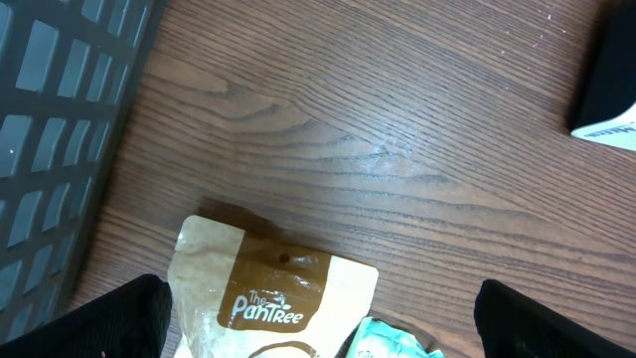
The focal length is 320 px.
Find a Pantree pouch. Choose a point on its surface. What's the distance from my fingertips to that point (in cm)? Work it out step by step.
Where the fingertips would meet: pixel (316, 293), depth ≈ 9.5 cm
Pantree pouch: pixel (272, 297), depth ≈ 22.8 cm
Ahead = object depth - fingertip depth = 22.8 - 9.5 = 13.3 cm
Right of the fingertips ≈ -3.2 cm
Down from the fingertips ≈ 5.0 cm
Distance = √(ahead² + right² + down²) = √(13.3² + (-3.2)² + 5.0²) = 14.6 cm
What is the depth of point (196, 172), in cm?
24.8
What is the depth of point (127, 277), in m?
0.252
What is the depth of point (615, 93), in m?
0.224
